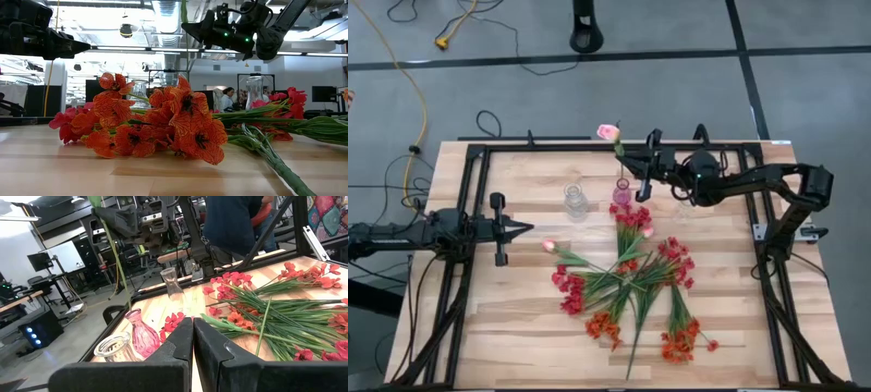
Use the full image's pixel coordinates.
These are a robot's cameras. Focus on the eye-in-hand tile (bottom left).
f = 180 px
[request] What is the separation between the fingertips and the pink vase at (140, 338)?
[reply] 0.30 m
